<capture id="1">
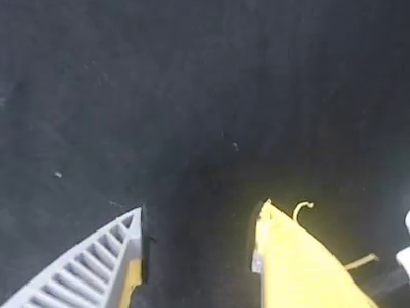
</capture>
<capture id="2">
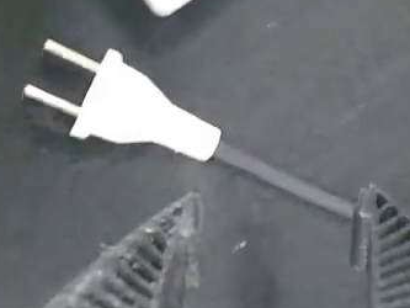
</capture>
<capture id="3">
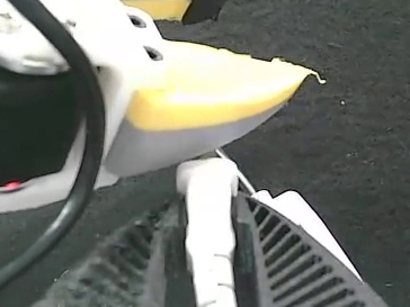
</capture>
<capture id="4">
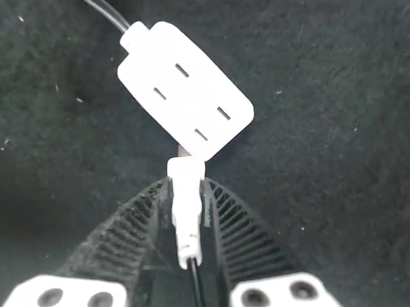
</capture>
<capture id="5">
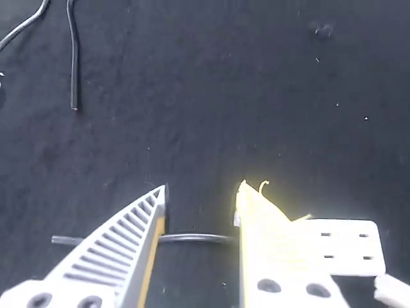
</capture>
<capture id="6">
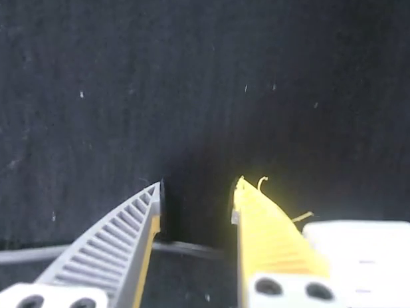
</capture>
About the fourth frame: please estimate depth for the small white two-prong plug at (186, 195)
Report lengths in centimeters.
12cm
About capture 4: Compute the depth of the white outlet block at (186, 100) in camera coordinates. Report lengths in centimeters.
11cm
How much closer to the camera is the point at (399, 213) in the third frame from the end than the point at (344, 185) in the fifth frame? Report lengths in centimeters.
6cm
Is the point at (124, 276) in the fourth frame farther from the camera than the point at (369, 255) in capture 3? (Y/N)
N
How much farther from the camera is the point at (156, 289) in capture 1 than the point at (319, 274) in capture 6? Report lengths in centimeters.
6cm
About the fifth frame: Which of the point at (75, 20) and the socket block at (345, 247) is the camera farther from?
The point at (75, 20)
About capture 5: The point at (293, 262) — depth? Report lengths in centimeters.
8cm
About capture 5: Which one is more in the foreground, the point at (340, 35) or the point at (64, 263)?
The point at (64, 263)
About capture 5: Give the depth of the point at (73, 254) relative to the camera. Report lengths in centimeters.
9cm
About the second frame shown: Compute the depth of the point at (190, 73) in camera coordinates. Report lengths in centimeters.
16cm
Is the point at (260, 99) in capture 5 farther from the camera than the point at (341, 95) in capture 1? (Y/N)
Y
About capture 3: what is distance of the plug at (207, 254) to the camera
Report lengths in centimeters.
11cm
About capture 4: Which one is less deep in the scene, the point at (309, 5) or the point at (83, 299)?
The point at (83, 299)
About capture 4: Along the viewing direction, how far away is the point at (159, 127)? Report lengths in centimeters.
13cm
